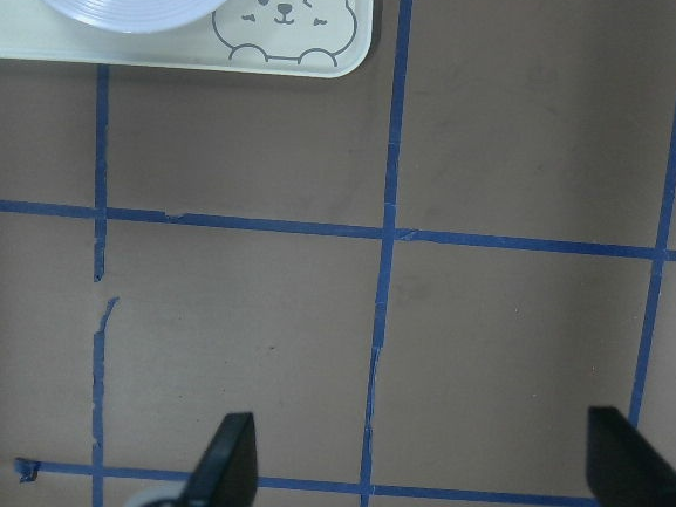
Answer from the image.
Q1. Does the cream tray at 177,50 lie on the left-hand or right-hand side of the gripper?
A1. Left

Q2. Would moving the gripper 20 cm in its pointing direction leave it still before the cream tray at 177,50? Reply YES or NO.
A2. YES

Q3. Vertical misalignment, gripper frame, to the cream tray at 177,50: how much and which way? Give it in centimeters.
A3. Up: 17.4 cm

